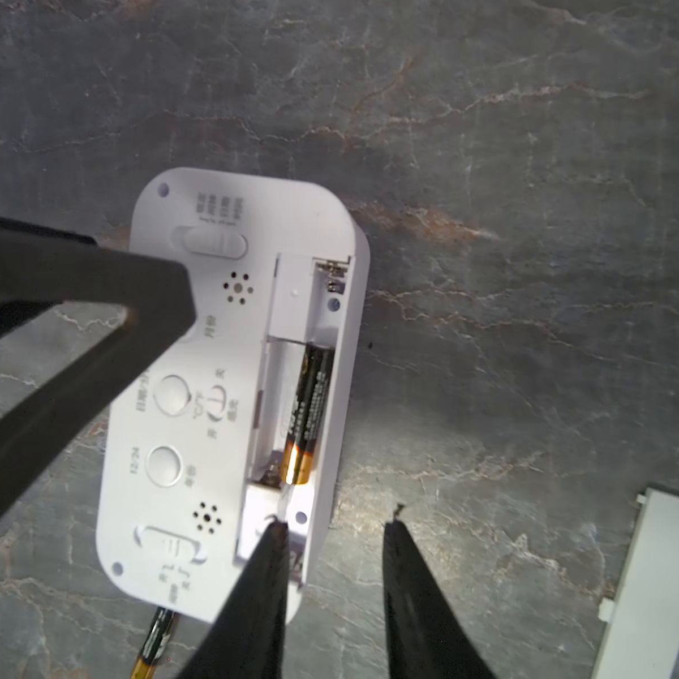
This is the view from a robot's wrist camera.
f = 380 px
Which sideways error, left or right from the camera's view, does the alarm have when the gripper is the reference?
left

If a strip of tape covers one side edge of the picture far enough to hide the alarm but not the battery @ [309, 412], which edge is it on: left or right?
left

